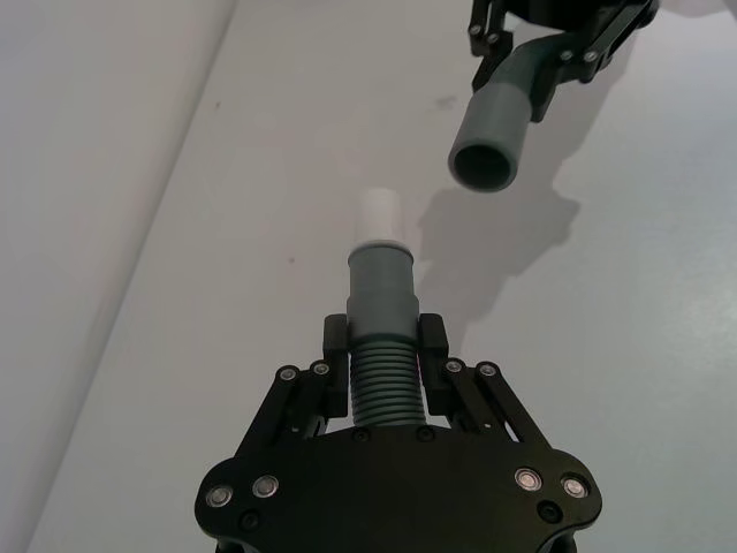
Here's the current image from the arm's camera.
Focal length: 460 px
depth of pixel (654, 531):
179 mm
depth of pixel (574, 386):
224 mm
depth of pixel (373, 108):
414 mm
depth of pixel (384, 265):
163 mm
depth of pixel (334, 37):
483 mm
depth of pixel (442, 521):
89 mm
